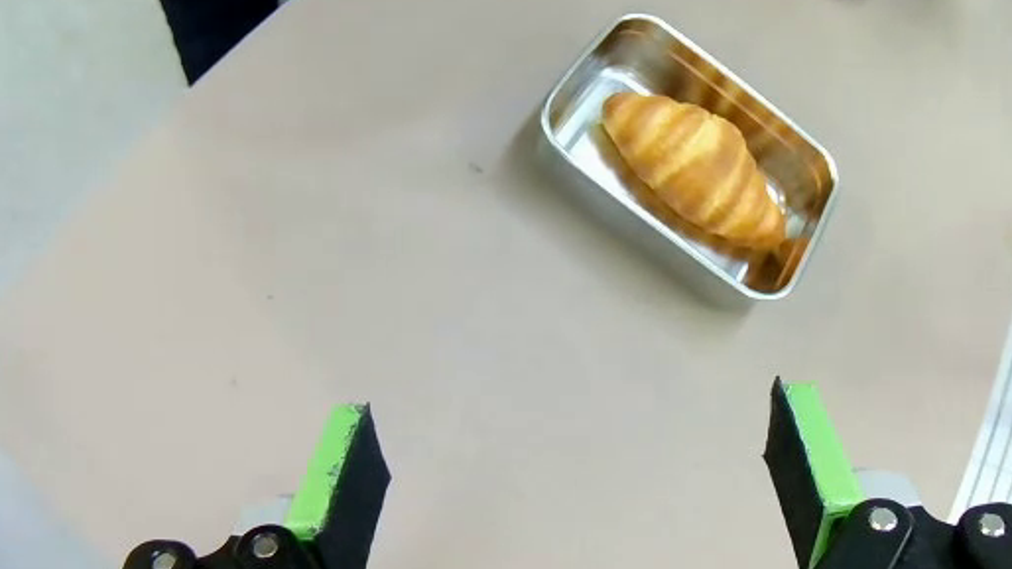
How much does the golden croissant-like bread near (684,150) measure along its longest side? No need to be exact. Answer in a sentence.
Answer:
I'd guess 14 centimeters.
Compute the depth of the container near (640,54) in camera coordinates. No need to be exact. Tell me briefly.
Answer:
About 46 centimeters from the camera.
